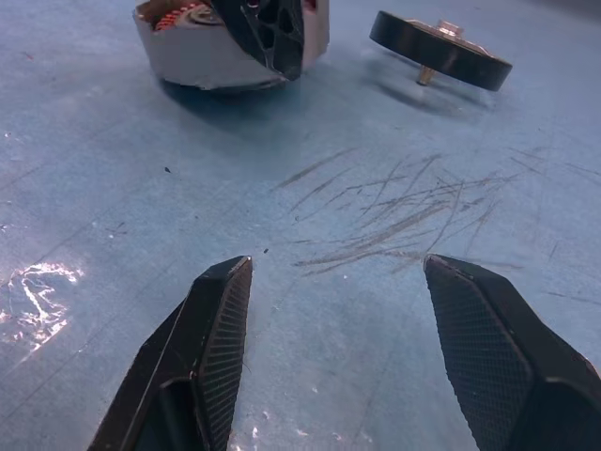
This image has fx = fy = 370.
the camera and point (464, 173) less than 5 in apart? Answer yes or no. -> no
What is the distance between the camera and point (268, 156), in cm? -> 16.7 cm
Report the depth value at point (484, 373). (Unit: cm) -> 7.4 cm
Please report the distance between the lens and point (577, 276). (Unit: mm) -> 151 mm
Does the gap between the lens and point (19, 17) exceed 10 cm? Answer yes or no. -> yes
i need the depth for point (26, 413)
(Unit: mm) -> 90 mm
